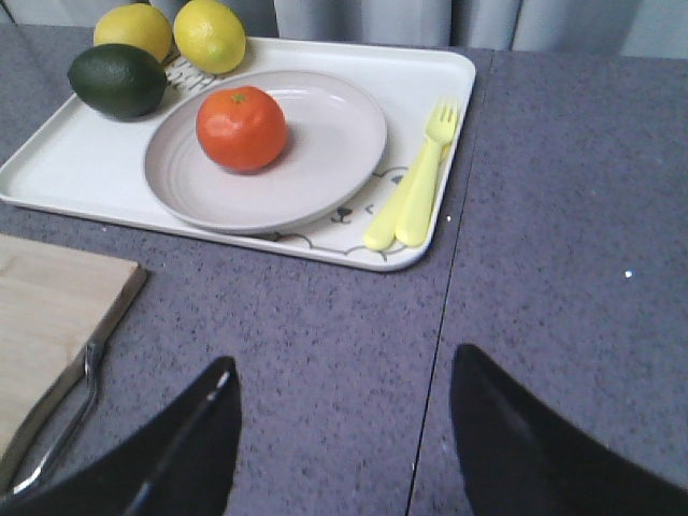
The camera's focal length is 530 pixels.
Which way to the white tray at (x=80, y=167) from the tool tip, left or right? Tell me briefly. Left, that's it.
How far does the TCP still need to travel forward to reach the level of the off-white plate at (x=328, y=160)? Tell me briefly. The off-white plate: 34.1 cm.
The off-white plate is on the left or the right of the end effector? Tell me briefly. Left, I think.
Range to the white tray? Tell me briefly. Estimated at 46.9 cm.
What's the lateral misalignment of the wooden cutting board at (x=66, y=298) relative to the jaws? Tell me briefly. 18.9 cm left, more or less.
If we only count the gripper's forward direction, how far is the wooden cutting board from the fingertips? Tell me briefly. Close to 22.4 cm.
